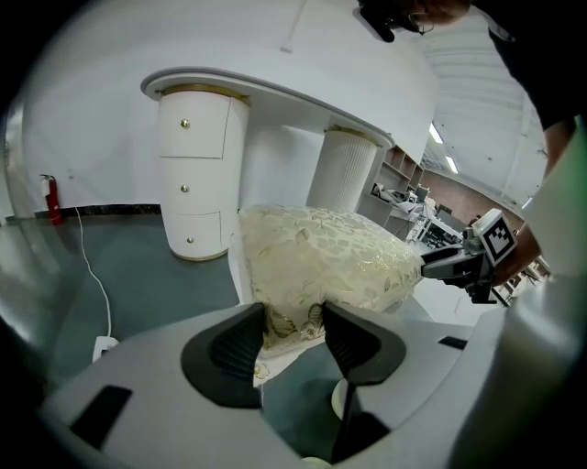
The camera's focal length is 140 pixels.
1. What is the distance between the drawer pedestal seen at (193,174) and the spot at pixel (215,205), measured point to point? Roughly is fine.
roughly 156 mm
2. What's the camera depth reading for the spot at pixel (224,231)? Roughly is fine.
roughly 617 mm
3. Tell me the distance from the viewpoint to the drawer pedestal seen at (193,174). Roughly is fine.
roughly 404 mm
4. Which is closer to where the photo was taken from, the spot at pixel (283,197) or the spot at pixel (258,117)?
the spot at pixel (258,117)
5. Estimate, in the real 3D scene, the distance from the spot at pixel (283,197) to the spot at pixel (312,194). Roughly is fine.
roughly 378 mm
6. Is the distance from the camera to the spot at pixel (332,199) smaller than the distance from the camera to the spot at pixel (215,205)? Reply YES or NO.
NO
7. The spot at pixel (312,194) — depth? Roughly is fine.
roughly 740 mm
